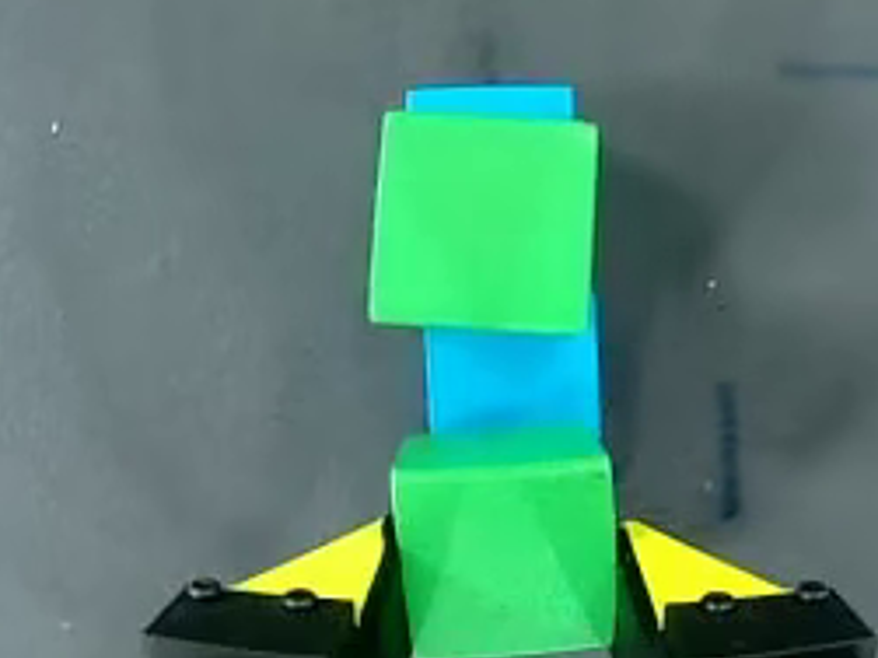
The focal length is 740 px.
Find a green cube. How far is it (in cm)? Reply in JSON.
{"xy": [480, 197], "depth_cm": 10.1}
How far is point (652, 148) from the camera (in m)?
0.162
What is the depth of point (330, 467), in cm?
15.4
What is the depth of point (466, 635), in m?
0.095
